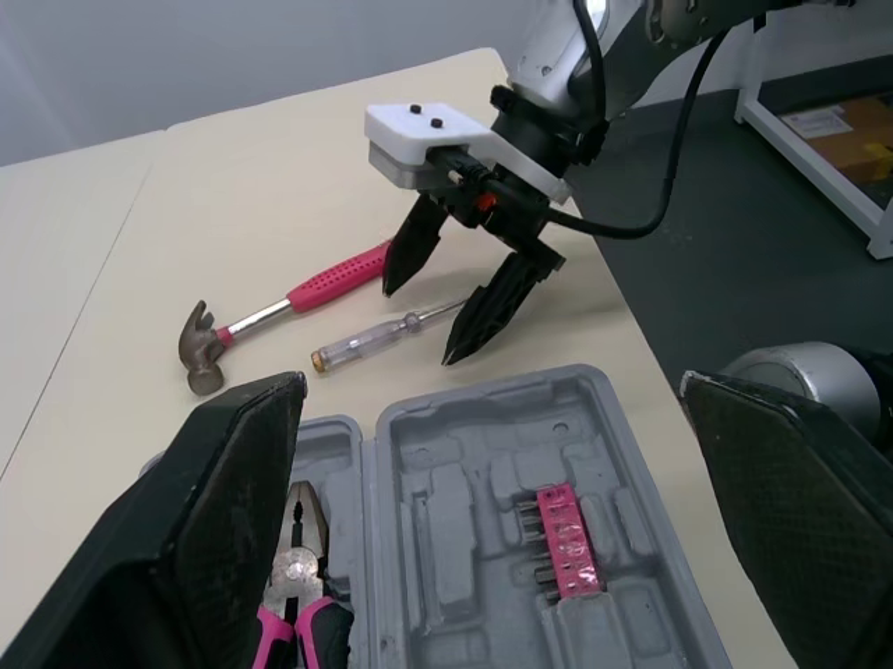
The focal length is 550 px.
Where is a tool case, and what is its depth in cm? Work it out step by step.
Pixel: (433, 556)
Opposite edges: (330, 584), (664, 513)
Size in pixels = √((664 − 330)² + (584 − 513)²) = 341 px
Physical size ≈ 14.4 cm
Distance = focal length × physical size ÷ size in pixels = 550 × 14.4 ÷ 341 = 23.2 cm
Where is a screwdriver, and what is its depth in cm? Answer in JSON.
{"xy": [367, 342], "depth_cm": 34.6}
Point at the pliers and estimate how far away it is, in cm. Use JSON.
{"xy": [324, 623], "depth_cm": 21.7}
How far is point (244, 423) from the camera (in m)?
0.07
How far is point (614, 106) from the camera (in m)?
0.27
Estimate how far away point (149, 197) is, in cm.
53.4
